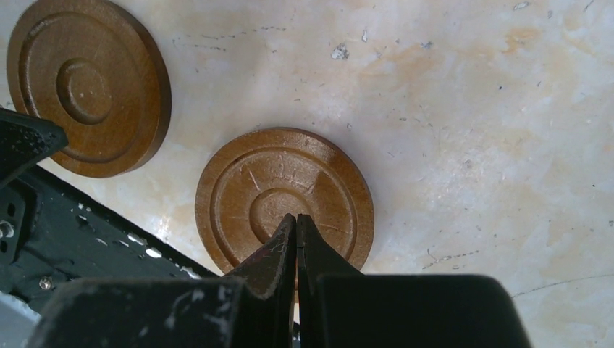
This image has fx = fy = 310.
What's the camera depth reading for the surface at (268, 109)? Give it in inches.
As far as I can tell, the surface at (268, 109) is 7.1 in from the camera.
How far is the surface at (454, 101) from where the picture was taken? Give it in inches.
The surface at (454, 101) sits 6.2 in from the camera.
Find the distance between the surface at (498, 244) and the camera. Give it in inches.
From where the picture was taken, the surface at (498, 244) is about 6.8 in away.
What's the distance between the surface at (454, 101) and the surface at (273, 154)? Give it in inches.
The 3D distance between the surface at (454, 101) and the surface at (273, 154) comes to 3.9 in.
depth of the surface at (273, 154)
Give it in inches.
The distance between the lens and the surface at (273, 154) is 6.9 in.
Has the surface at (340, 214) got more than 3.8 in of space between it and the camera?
Yes.
